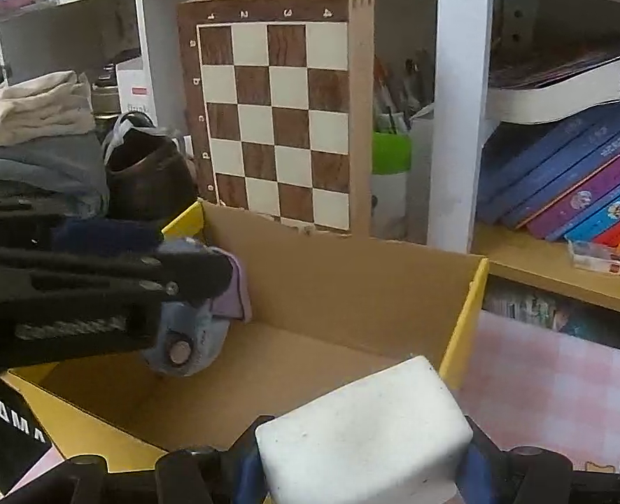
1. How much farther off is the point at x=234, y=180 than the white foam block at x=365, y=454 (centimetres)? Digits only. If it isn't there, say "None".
31.9
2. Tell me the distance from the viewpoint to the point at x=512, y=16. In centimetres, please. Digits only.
57.2
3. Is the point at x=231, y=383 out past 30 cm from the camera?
yes
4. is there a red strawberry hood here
no
